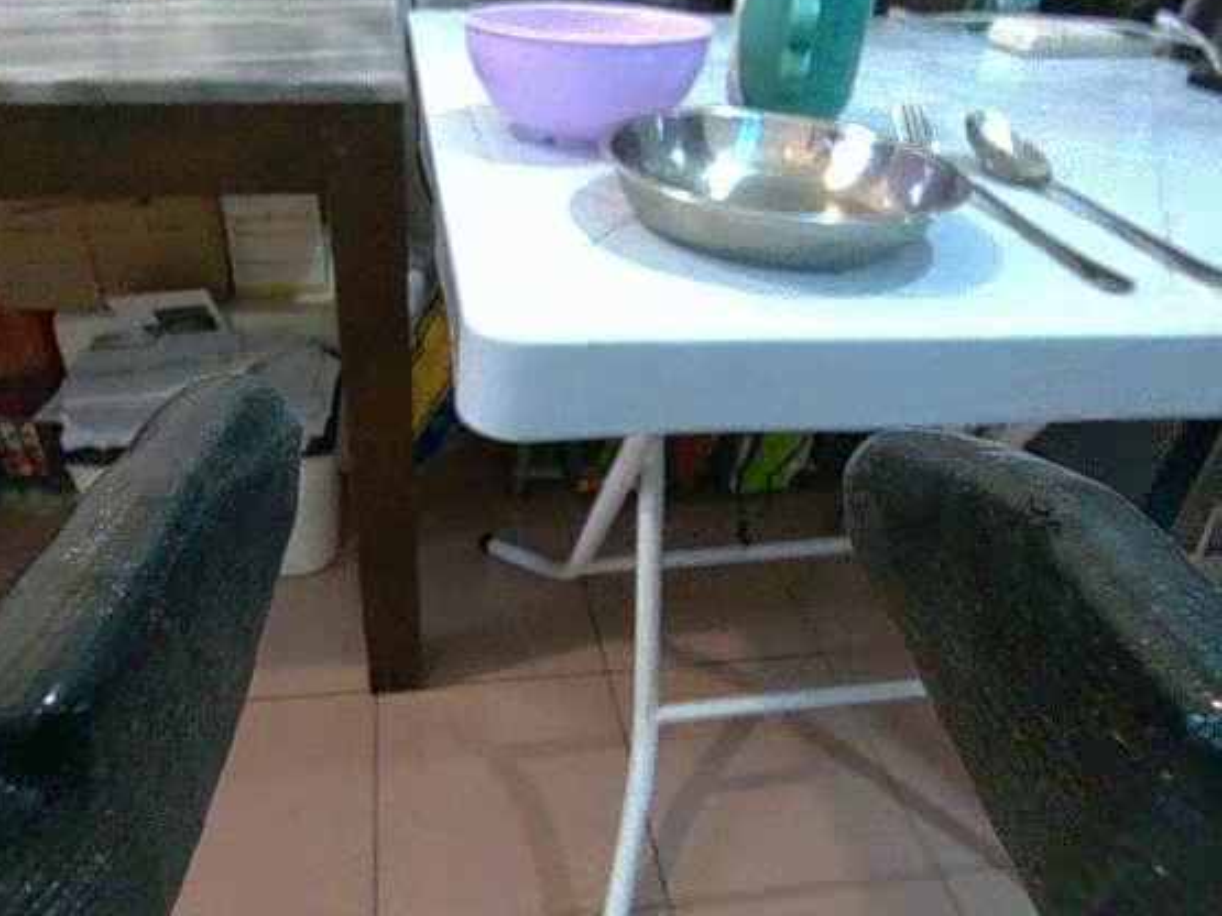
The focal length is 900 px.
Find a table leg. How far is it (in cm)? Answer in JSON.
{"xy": [368, 144], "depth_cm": 70.1}
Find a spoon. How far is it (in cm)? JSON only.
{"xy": [1009, 157], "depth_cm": 49.2}
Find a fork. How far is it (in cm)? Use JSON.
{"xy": [910, 122], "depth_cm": 52.8}
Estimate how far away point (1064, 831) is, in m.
0.070
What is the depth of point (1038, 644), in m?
0.073
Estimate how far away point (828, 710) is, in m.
1.066
